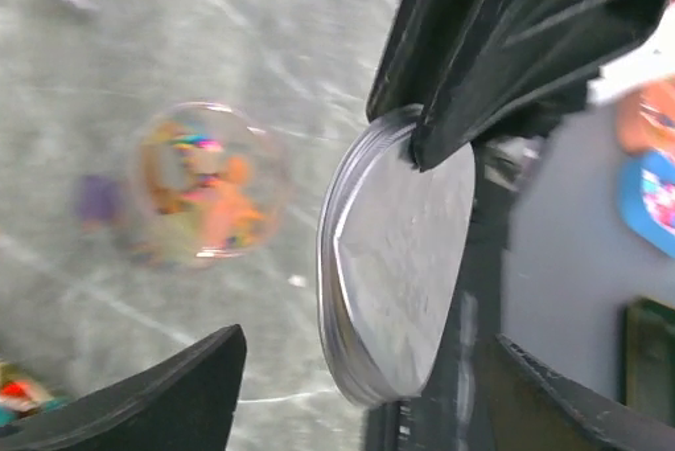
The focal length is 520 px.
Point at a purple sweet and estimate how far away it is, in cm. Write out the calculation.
Pixel: (98, 199)
Opposite edges: (98, 175), (98, 225)
Size in the image = 225 - 175 = 50 px
Physical size ≈ 3.2 cm
Distance = focal length · physical size / size in the image = 520 · 3.2 / 50 = 33.3 cm
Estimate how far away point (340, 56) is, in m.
0.445
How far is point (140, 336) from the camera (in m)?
0.328
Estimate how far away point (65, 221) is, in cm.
31.1
